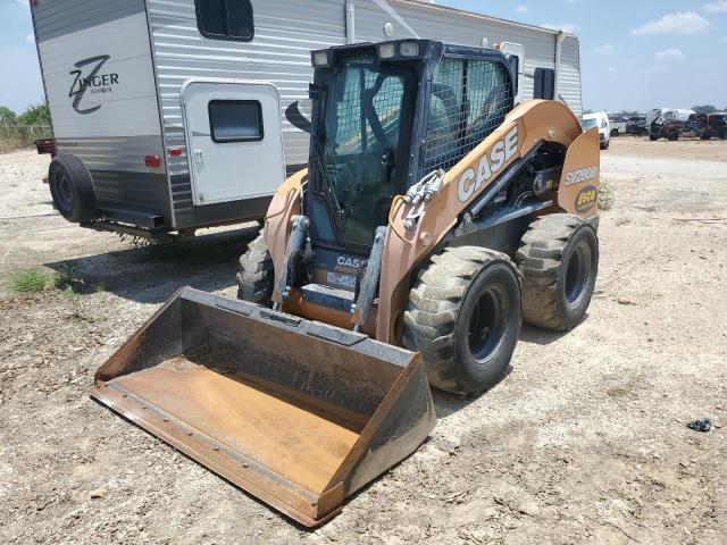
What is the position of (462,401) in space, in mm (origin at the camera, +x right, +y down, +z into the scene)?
(669, 868, 4070)

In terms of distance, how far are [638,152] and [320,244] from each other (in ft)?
83.0

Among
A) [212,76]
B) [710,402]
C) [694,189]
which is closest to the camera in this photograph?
[710,402]

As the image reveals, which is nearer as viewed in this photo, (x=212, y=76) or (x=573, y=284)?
(x=573, y=284)

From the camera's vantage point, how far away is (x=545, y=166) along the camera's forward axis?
5.68 metres

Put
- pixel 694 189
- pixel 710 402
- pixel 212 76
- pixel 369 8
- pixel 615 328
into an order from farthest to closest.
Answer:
pixel 694 189, pixel 369 8, pixel 212 76, pixel 615 328, pixel 710 402

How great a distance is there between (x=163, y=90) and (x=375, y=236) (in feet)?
11.4

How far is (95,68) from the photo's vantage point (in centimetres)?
696

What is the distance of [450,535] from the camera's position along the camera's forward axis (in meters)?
2.82

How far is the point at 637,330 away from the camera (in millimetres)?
5273

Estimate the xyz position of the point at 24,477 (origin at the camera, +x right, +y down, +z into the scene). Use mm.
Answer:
(-1888, 1142, 3367)

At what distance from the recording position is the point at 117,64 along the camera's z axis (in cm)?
659

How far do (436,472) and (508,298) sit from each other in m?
1.48

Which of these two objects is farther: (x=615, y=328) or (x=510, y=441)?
(x=615, y=328)

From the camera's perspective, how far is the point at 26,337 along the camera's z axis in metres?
5.45

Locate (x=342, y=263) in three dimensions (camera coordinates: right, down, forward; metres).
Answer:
(-0.15, -0.06, 4.45)

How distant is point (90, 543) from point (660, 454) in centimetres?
301

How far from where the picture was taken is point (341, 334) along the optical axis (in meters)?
3.59

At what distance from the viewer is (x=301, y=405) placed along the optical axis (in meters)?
3.82

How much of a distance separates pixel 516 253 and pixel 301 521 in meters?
3.05

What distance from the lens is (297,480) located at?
311 centimetres

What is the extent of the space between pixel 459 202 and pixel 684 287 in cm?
353

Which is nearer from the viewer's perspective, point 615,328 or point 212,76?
point 615,328
